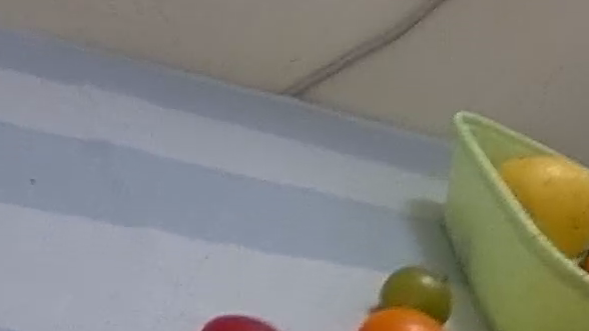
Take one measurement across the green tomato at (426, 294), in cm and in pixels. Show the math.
Real size ≈ 2.8 cm
Opposite edges: (384, 283), (453, 302)
Size in the image = sqrt((453 - 384)^2 + (302 - 283)^2) = 72 px
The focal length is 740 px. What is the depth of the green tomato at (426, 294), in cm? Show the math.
Depth = focal length * real size / size in the image = 740 * 2.8 / 72 = 28.8 cm
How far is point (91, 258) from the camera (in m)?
0.249
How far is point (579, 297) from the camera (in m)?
0.275
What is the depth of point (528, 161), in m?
0.368
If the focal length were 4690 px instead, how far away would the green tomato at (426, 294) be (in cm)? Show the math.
Depth = focal length * real size / size in the image = 4690 * 2.8 / 72 = 182.4 cm
